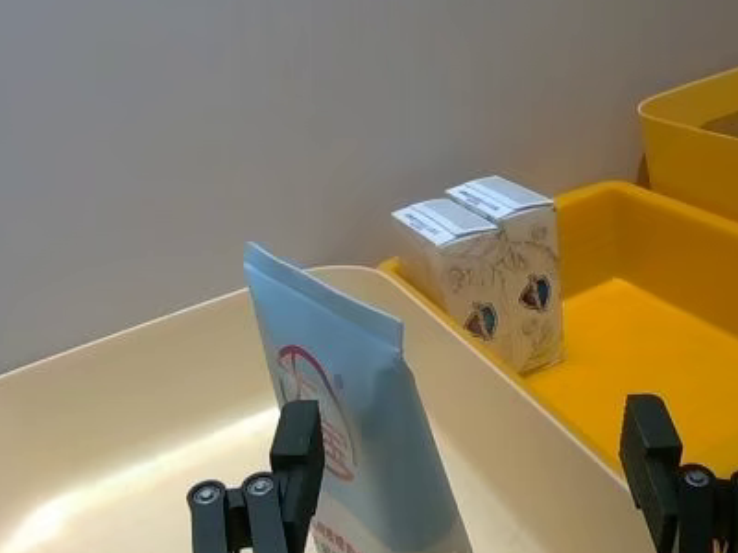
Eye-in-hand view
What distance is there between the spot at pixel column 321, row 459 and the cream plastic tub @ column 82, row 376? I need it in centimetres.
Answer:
roughly 26.5 centimetres
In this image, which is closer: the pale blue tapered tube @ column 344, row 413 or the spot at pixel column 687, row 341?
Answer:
The pale blue tapered tube @ column 344, row 413 is nearer.
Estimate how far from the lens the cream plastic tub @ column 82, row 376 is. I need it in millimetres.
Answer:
400 millimetres or so.
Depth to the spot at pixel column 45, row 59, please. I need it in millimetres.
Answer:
The spot at pixel column 45, row 59 sits about 348 millimetres away.
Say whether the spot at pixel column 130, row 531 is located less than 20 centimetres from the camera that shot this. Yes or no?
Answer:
No
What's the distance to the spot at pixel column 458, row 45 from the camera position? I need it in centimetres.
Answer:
Close to 41.1 centimetres.
